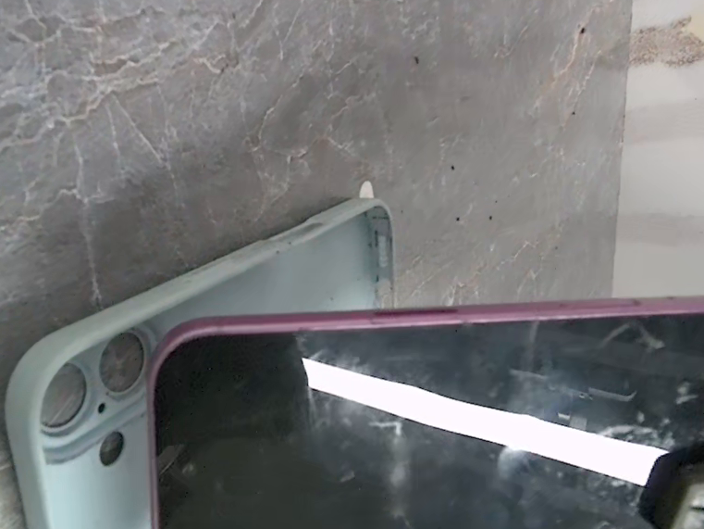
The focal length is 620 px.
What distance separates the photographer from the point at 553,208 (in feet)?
1.423

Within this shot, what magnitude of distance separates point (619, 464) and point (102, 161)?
0.428ft

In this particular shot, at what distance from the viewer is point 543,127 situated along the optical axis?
15.69 inches

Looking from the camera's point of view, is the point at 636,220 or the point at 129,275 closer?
the point at 129,275

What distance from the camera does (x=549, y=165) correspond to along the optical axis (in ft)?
1.362

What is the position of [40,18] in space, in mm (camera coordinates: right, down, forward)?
(-63, -46, 115)

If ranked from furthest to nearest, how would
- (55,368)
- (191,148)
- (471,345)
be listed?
(191,148)
(471,345)
(55,368)

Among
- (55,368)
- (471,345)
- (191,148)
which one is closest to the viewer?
(55,368)

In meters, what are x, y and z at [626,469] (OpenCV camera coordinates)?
(0.058, 0.042, 0.153)

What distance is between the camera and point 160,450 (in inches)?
4.60

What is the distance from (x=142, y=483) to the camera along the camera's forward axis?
0.489ft

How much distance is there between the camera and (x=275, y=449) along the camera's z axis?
0.125m

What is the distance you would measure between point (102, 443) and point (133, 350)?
0.071ft

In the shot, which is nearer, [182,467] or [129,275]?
[182,467]

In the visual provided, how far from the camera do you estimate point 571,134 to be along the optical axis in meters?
0.448

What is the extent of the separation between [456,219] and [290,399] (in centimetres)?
19.4

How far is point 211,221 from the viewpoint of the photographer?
164 mm

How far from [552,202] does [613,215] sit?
0.176m

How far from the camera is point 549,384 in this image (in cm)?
14.2

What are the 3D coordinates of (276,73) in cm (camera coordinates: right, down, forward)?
(-2.3, -5.2, 18.1)

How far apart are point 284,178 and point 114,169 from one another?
2.51 inches

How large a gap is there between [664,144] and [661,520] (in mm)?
571
